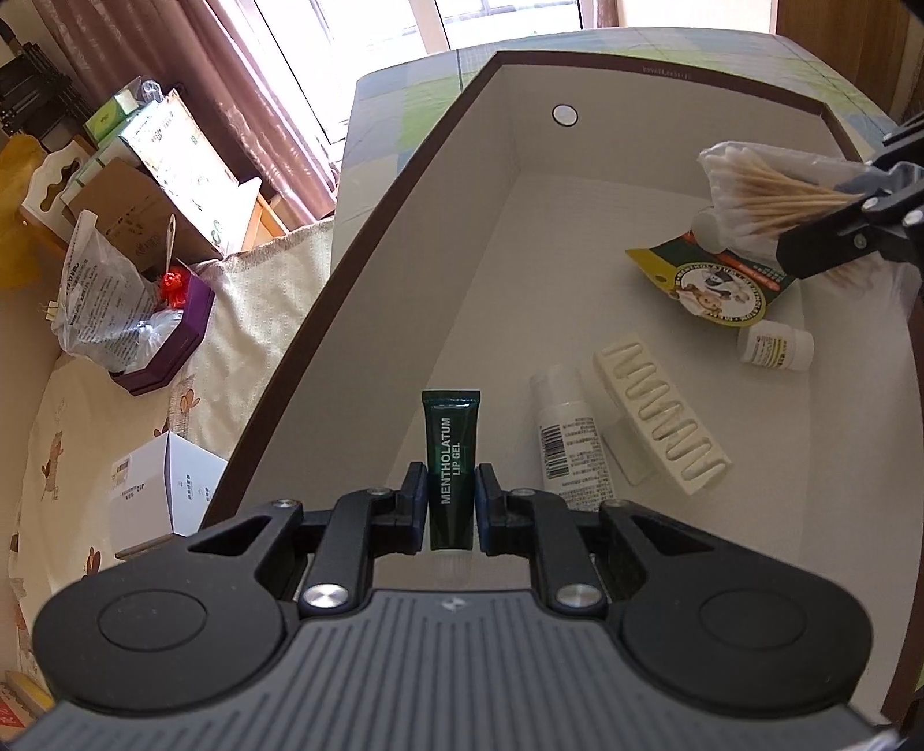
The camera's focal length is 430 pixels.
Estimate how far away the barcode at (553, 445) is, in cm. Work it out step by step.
True size ~ 2.5 cm
Endpoints: (550, 426), (558, 477)
Apparent size = sqrt((558 - 550)**2 + (477 - 426)**2) = 52 px
Depth = focal length * true size / apparent size = 430 * 2.5 / 52 = 20.7 cm
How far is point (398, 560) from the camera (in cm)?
21.6
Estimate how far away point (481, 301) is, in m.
0.288
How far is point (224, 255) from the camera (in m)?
0.955
